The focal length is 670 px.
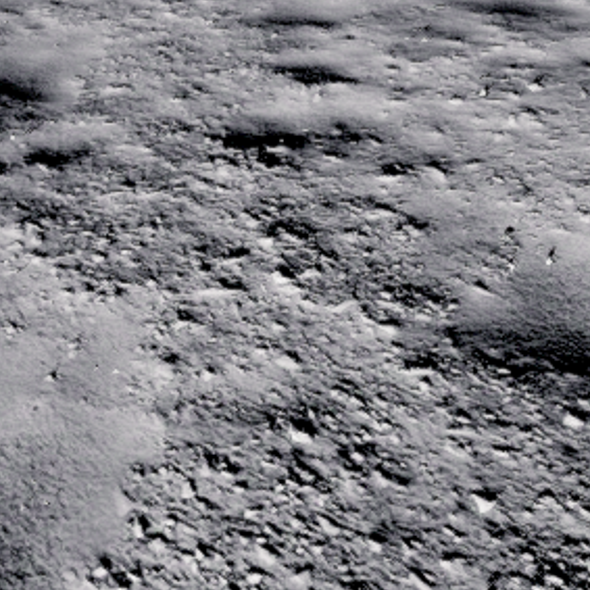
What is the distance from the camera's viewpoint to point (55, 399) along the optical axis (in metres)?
2.63

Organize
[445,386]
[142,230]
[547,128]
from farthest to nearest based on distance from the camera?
[547,128]
[142,230]
[445,386]

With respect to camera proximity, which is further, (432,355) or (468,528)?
(432,355)

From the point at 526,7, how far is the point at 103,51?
3.55m

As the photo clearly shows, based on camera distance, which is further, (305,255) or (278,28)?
(278,28)

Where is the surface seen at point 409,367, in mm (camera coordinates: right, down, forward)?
(424, 277, 2832)

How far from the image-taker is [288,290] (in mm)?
3163

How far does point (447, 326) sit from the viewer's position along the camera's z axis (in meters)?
3.02

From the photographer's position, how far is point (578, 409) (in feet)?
8.90

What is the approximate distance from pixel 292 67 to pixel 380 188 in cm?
178

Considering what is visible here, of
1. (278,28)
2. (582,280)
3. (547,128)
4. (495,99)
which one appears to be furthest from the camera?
(278,28)

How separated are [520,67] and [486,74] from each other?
0.24 metres

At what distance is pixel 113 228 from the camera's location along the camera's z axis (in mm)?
3518

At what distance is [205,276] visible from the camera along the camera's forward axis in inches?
127

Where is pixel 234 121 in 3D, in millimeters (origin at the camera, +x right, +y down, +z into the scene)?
(-422, -1175, 4431)

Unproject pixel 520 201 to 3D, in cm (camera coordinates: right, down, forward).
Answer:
(111, -50, 370)

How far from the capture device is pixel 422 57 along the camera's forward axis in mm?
5136

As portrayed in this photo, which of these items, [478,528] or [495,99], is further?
[495,99]

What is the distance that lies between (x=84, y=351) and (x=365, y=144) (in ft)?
7.26

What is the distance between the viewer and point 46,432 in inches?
98.7

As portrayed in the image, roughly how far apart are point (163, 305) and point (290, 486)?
1077 millimetres

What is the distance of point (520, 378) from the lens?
2814 millimetres

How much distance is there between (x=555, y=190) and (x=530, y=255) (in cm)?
59
